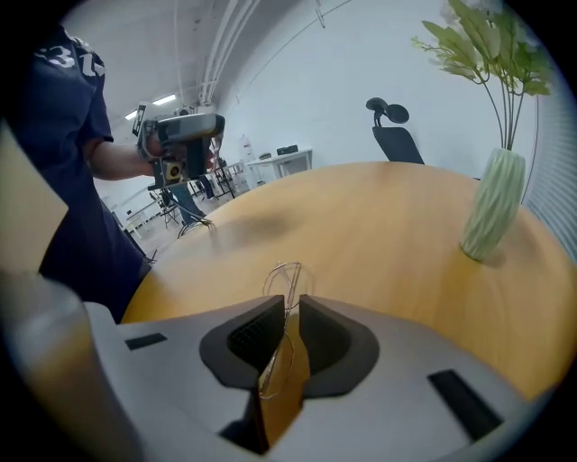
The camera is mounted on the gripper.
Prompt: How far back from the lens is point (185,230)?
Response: 352 millimeters

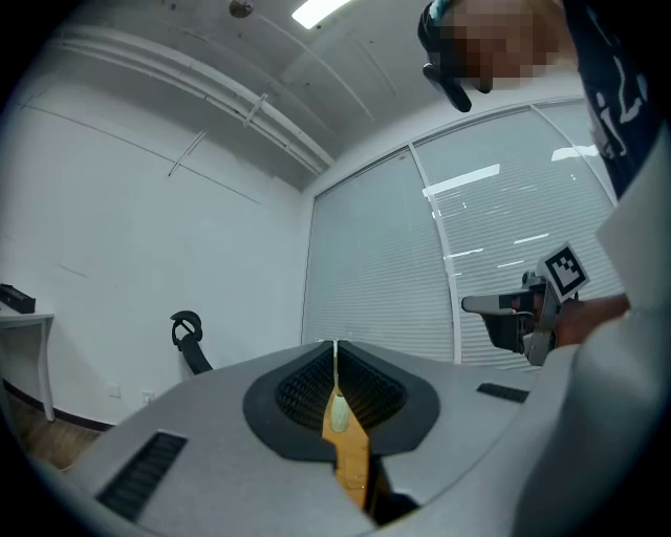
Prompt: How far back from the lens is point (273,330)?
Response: 1296 millimeters

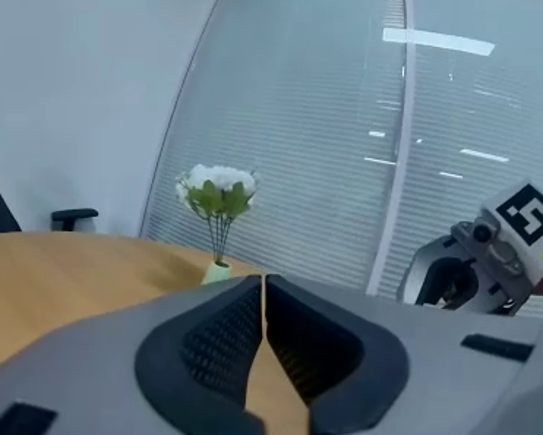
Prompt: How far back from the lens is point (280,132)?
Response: 831 millimeters

